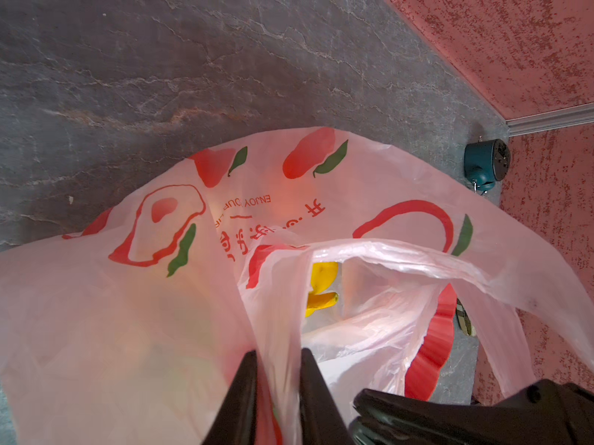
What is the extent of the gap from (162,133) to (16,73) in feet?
0.339

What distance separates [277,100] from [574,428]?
32.1 centimetres

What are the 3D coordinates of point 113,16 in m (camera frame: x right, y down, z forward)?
(-0.159, -0.167, 0.203)

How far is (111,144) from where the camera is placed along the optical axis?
0.686 ft

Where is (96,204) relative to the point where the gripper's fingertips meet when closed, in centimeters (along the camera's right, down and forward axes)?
(-16.6, -6.5, 11.1)

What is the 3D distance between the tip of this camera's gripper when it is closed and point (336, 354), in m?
0.185

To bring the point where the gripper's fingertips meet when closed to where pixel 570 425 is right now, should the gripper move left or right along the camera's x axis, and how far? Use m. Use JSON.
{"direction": "right", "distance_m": 0.125}

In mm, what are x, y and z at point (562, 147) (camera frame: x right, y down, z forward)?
(668, -179, 687)

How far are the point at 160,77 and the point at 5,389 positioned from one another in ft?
0.820

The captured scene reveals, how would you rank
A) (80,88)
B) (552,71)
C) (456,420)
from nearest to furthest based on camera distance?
(456,420) < (80,88) < (552,71)

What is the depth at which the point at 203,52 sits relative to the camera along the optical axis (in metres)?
0.249

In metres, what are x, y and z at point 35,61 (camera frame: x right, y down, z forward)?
(-0.202, -0.116, 0.177)

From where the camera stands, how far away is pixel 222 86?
263 millimetres

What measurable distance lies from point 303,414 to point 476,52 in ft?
2.208

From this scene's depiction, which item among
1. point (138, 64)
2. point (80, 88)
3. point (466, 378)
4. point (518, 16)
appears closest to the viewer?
point (80, 88)

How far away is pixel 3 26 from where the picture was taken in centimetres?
16.6

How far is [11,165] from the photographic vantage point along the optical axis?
173mm

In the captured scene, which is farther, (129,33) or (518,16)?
(518,16)

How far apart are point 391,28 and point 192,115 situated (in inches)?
14.32

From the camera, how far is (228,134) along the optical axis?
270mm

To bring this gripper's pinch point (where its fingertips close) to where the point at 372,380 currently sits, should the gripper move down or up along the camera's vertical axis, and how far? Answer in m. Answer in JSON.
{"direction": "down", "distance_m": 0.103}

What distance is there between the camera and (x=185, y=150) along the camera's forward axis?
9.65 inches

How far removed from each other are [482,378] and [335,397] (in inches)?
27.49

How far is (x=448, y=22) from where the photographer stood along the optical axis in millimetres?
461

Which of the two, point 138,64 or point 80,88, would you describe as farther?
point 138,64

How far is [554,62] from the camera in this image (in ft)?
1.715
